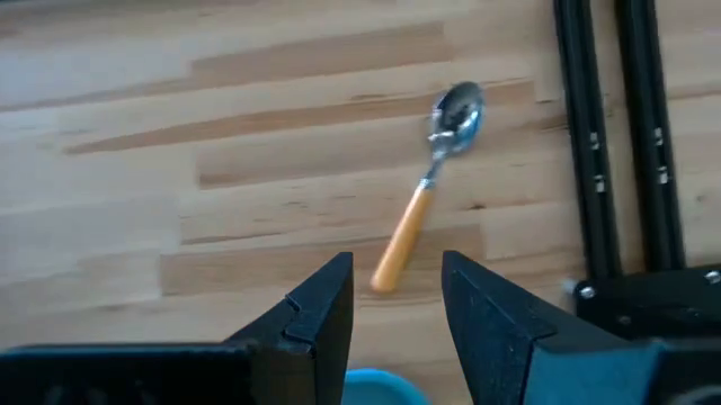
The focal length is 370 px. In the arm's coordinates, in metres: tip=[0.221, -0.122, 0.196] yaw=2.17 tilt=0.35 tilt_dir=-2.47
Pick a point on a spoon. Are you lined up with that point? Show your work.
Spoon: at (456, 114)
Spot straight below the gripper: (385, 221)
Error right in the image ≈ 0.062 m
Error up in the image ≈ 0.094 m
Image right, in the arm's axes = (cos(yaw), sin(yaw)) = (cos(2.17), sin(2.17)) = (-0.564, 0.826)
Image up, in the arm's axes = (-sin(yaw), cos(yaw)) = (-0.826, -0.564)
Move = error right × image right + error up × image up = 0.062 × (-0.564, 0.826) + 0.094 × (-0.826, -0.564) = (-0.113, -0.002) m
Goal = tip + move = (0.221, -0.122) + (-0.113, -0.002) = (0.108, -0.124) m
Distance to move = √((-0.113)² + (-0.002)²) = 0.113 m
Lined up (within 0.02 m)? 0.113 ≥ 0.02, so no
